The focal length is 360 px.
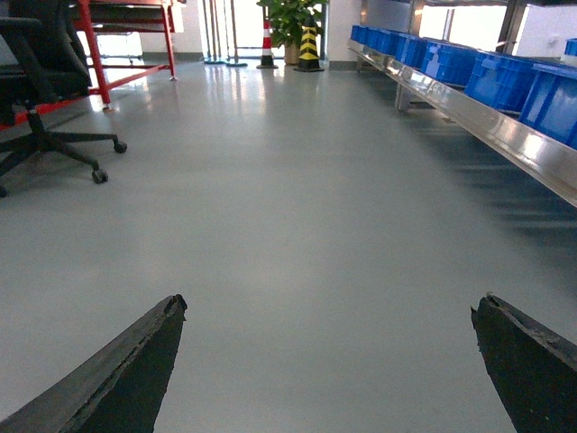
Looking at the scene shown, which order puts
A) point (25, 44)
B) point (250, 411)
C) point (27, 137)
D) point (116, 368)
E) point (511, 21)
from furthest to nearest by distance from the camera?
point (511, 21) → point (27, 137) → point (25, 44) → point (250, 411) → point (116, 368)

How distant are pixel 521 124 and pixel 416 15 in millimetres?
1619

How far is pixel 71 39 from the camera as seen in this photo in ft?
4.969

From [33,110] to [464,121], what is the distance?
1780 millimetres

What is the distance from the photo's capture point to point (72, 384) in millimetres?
69

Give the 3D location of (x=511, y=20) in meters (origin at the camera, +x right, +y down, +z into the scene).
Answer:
(1.362, -1.279, 2.246)

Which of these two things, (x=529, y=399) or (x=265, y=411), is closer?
(x=529, y=399)

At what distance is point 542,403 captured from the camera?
0.075 metres

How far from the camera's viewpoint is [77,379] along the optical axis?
0.071 metres

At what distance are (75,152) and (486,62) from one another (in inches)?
66.47

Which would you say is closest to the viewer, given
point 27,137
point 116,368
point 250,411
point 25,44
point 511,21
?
point 116,368

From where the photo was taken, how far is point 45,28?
1.363 m

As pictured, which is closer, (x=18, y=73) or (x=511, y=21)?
(x=18, y=73)

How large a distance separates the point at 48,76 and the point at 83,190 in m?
0.445

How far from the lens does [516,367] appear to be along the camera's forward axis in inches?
3.22

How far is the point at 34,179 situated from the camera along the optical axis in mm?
1594

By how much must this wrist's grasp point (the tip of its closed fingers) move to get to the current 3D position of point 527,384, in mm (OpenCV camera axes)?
(42, 12, -22)

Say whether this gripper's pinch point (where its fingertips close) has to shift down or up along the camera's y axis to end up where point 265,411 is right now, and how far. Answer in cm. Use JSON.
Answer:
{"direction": "down", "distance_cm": 32.8}

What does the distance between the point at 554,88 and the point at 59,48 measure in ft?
5.533

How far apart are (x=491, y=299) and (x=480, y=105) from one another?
4.362 feet

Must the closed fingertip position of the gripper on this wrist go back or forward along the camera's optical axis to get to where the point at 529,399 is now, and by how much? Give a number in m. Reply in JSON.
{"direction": "back", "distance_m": 0.022}

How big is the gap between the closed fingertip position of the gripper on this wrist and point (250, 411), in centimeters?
66.6

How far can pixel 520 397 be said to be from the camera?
82mm

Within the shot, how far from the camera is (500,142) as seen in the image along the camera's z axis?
1.084 meters

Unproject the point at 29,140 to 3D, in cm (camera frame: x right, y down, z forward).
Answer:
(-115.1, -36.7, 156.8)

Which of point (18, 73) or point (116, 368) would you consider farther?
point (18, 73)

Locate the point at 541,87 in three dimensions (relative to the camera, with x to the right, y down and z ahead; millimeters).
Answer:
(671, -370, 972)
